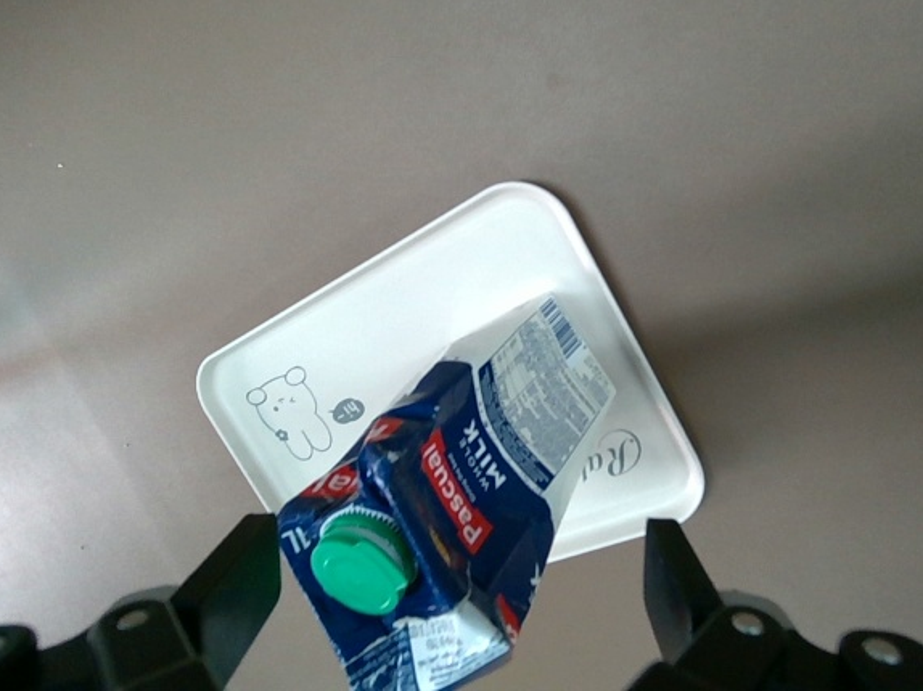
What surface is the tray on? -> A plain, smooth greyish-brown surface.
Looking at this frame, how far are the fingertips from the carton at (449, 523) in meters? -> Approximately 0.059m
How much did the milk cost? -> Can't tell from the photo.
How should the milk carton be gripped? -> Grip it gently by its sides, without squeezing hard, and keep the cap upright if you can.
